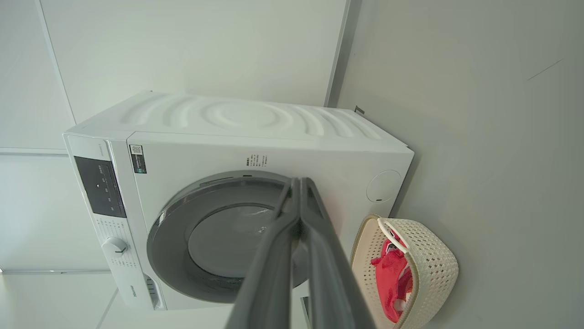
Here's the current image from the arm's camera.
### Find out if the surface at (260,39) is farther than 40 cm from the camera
yes

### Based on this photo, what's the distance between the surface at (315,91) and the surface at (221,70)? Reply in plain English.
The Euclidean distance from the surface at (315,91) to the surface at (221,70) measures 39 cm.

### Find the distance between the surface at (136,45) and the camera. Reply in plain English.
The camera sees the surface at (136,45) at a depth of 76 cm.

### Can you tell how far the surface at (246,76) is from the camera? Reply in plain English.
The estimated depth of the surface at (246,76) from the camera is 89 cm.

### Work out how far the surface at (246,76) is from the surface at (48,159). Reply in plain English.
The distance from the surface at (246,76) to the surface at (48,159) is 86 cm.

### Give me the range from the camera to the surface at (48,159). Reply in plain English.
The range from the camera to the surface at (48,159) is 85 cm.

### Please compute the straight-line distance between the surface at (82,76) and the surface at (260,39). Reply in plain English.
The distance from the surface at (82,76) to the surface at (260,39) is 65 cm.

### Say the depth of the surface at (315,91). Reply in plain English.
In camera coordinates, the surface at (315,91) has a depth of 97 cm.

